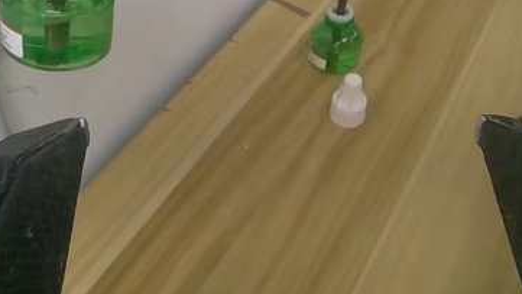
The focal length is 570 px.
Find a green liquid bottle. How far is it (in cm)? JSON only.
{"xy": [54, 29], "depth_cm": 19.5}
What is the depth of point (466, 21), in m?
0.532
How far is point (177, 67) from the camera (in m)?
0.518
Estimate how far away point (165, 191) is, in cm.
42.2
